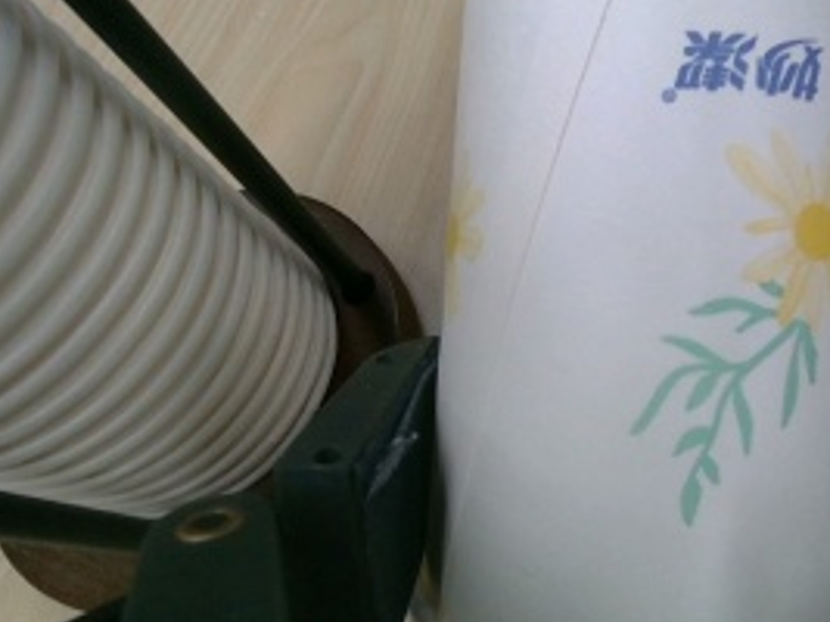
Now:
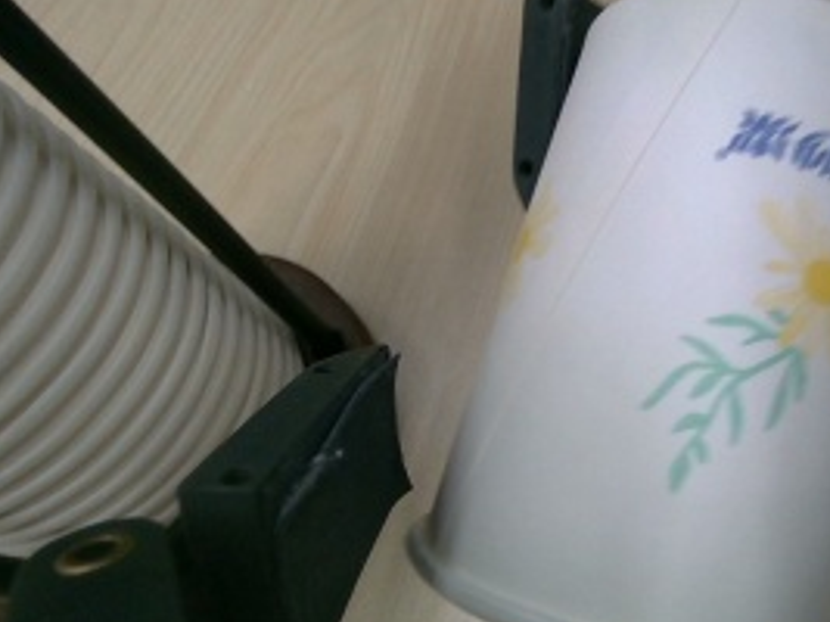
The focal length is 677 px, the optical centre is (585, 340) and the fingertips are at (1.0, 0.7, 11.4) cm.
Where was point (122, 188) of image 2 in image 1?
[148, 114]
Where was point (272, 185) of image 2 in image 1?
[291, 121]
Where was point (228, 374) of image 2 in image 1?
[260, 318]
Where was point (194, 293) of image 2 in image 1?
[224, 233]
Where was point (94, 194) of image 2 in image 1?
[120, 118]
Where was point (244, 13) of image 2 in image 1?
out of view
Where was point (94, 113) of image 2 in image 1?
[121, 25]
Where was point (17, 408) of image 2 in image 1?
[52, 345]
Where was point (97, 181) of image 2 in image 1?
[123, 105]
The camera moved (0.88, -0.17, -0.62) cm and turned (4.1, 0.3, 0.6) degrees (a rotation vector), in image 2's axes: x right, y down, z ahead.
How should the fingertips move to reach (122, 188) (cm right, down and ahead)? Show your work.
In image 1: (148, 114)
Lens distortion: small
Corrected for the turn = (148, 114) rotated by (-4.1, -0.3, -0.6) degrees = (150, 170)
Disparity in x = 150 - 122 = 28 px
Pixels from centre = 150 - 585 = -435 px
Depth = (focal length * move right - pixels from centre * move ahead) / disparity = (677 * 0.88 - (-435) * (-0.62)) / 28 = (595.76 - 269.7) / 28 = 326.06 / 28 = 11.6 cm
Right of the camera = (x - centre x) * depth / focal length = (122 - 585) * 11.6 / 677 = -7.9 cm
Down from the camera = (y - centre y) * depth / focal length = (188 - 340) * 11.6 / 677 = -2.6 cm
Offset = (right, down, depth) - fingertips = (-7.9, -2.6, 11.6) - (1.0, 0.7, 11.4) = (-8.9, -3.3, 0.2) cm
If I closed now, would that point be between the fingertips? no
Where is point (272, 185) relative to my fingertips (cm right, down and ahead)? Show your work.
In image 1: (291, 121)
Lens distortion: small
Corrected for the turn = (291, 121) rotated by (-4.1, -0.3, -0.6) degrees = (291, 176)
Disparity in x = 291 - 272 = 19 px
Pixels from centre = 291 - 585 = -294 px
Depth = (focal length * move right - pixels from centre * move ahead) / disparity = (677 * 0.88 - (-294) * (-0.62)) / 19 = (595.76 - 182.28) / 19 = 413.48 / 19 = 21.8 cm
Right of the camera = (x - centre x) * depth / focal length = (272 - 585) * 21.8 / 677 = -10.1 cm
Down from the camera = (y - centre y) * depth / focal length = (185 - 340) * 21.8 / 677 = -5.0 cm
Offset = (right, down, depth) - fingertips = (-10.1, -5.0, 21.8) - (1.0, 0.7, 11.4) = (-11.1, -5.7, 10.4) cm
If I closed now, would that point be between the fingertips? no
